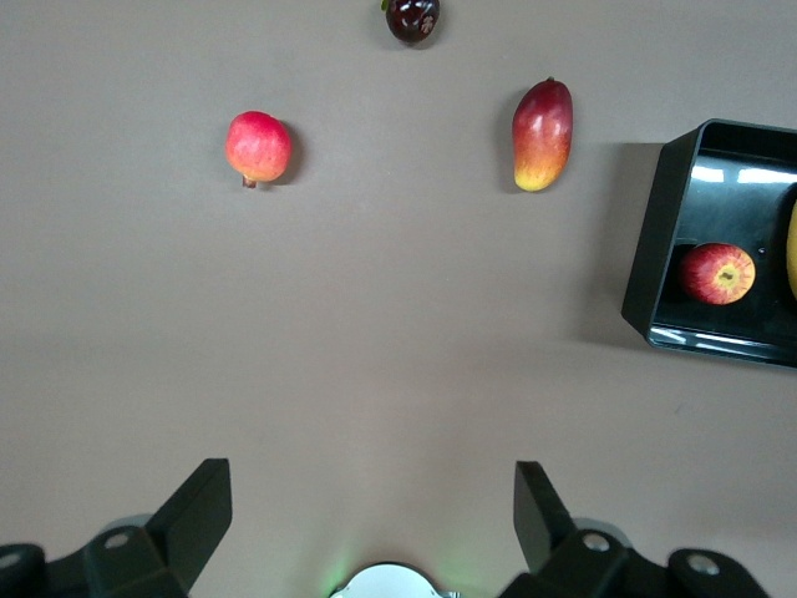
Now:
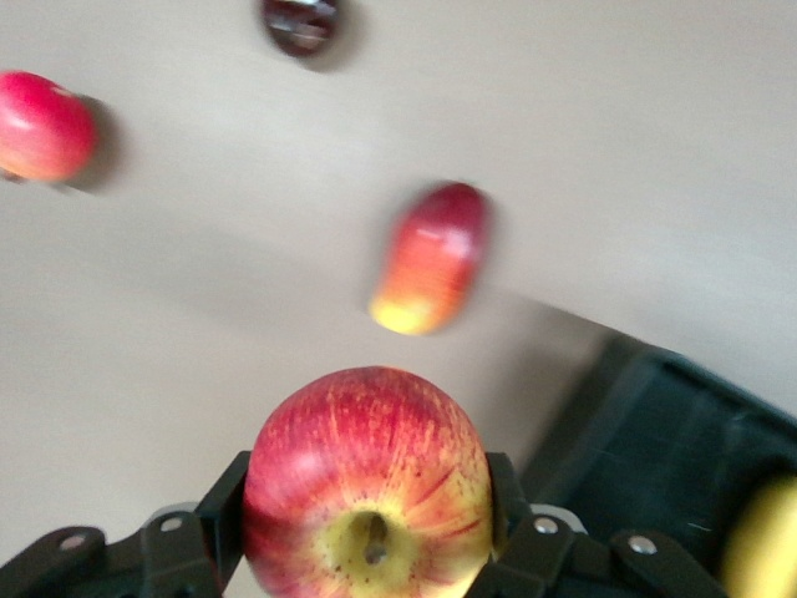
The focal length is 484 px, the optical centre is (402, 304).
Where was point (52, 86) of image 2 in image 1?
[267, 115]
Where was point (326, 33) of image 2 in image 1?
[433, 20]
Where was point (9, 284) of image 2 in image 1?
[250, 270]
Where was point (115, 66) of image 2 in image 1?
[287, 94]
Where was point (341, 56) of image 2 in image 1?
[438, 34]
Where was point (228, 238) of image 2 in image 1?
[397, 178]
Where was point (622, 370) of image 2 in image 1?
[687, 148]
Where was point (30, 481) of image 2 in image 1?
[300, 407]
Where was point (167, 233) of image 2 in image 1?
[353, 191]
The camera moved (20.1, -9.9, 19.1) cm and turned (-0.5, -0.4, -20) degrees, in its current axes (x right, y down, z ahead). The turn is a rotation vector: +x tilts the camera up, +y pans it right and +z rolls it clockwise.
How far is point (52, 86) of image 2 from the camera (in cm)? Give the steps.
Same point in image 1: (267, 115)
Lens distortion: small
Without the rotation = (267, 115) rotated by (0.5, 0.4, 20) degrees = (344, 76)
Shift in x = 344 - 52 = 292 px
Pixels from centre = 344 - 402 = -58 px
Depth = (focal length * move right - pixels from centre * move ahead) / shift = (484 * 20.1 - (-58) * 19.1) / 292 = (9728.4 - (-1107.8)) / 292 = 10836.2 / 292 = 37.1 cm
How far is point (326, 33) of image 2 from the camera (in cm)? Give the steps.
Same point in image 1: (433, 20)
Lens distortion: small
Without the rotation = (433, 20) rotated by (0.5, 0.4, 20) degrees = (533, 43)
Shift in x = 533 - 326 = 207 px
Pixels from centre = 533 - 402 = 131 px
Depth = (focal length * move right - pixels from centre * move ahead) / shift = (484 * 20.1 - 131 * 19.1) / 207 = (9728.4 - 2502.1) / 207 = 7226.3 / 207 = 34.9 cm
